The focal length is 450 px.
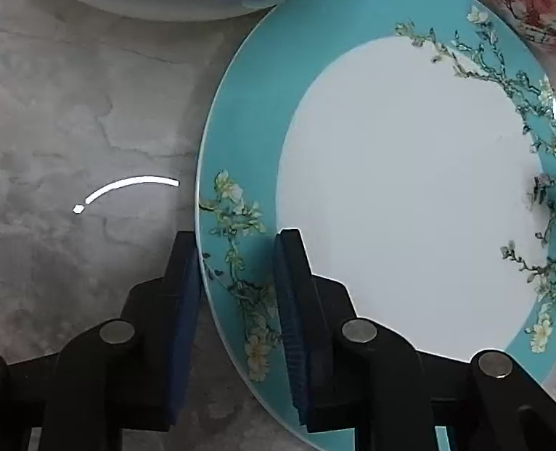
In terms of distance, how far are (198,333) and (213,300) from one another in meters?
0.02

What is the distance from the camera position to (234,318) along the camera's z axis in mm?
120

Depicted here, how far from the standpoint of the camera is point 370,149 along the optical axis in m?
0.15

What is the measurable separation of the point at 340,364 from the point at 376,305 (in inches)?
2.77

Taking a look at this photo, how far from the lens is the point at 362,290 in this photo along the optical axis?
147mm

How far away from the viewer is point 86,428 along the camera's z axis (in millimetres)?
59

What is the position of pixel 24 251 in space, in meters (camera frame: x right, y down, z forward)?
(-0.071, 0.010, 0.114)

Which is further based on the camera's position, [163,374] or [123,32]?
[123,32]

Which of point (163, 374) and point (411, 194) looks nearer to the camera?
point (163, 374)

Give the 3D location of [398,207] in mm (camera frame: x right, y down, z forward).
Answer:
(42, -5, 154)

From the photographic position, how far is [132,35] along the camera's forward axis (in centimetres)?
12.8

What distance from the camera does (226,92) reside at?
0.404ft

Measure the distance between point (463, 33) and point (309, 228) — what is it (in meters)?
0.11

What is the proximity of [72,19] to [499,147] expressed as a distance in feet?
0.57

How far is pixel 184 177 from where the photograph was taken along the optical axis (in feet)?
0.43

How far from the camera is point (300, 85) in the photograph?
0.14m

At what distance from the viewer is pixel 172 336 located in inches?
3.22

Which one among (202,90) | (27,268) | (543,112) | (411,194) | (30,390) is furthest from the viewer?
(543,112)

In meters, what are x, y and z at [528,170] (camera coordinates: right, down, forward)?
(0.114, -0.020, 0.180)

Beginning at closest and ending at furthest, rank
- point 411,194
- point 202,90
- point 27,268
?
1. point 27,268
2. point 202,90
3. point 411,194

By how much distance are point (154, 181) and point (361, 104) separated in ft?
0.25

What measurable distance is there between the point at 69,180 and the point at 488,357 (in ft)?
0.38

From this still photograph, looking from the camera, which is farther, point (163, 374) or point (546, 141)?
point (546, 141)
